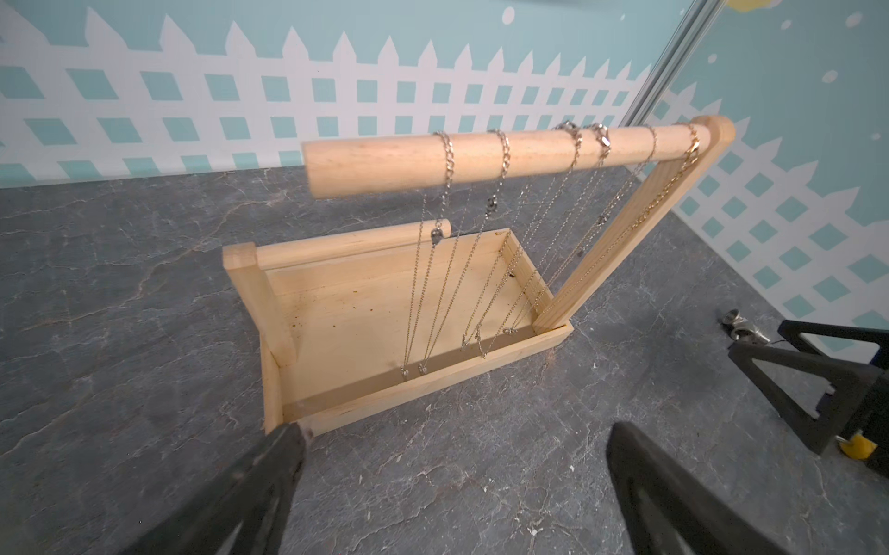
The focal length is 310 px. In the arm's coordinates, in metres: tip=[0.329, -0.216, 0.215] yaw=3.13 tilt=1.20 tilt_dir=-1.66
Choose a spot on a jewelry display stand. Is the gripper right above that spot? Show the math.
Jewelry display stand: at (331, 293)
Spot straight below the gripper: (399, 515)
Offset right in the image ≈ -0.094 m
Offset up in the image ≈ 0.186 m
Image right, in the arm's axes = (cos(yaw), sin(yaw)) = (cos(3.13), sin(3.13)) = (-1.000, 0.012)
Image up, in the arm's axes = (-sin(yaw), cos(yaw)) = (-0.012, -1.000)
Move = offset right * image right + offset up * image up = -0.094 * (-1.000, 0.012) + 0.186 * (-0.012, -1.000) = (0.092, -0.187) m
Target = tip + move = (0.329, -0.216) + (0.092, -0.187) = (0.421, -0.403) m
Length of the move = sqrt(0.092^2 + (-0.187)^2) = 0.208 m
Lined up (within 0.02 m)? 0.208 >= 0.02, so no
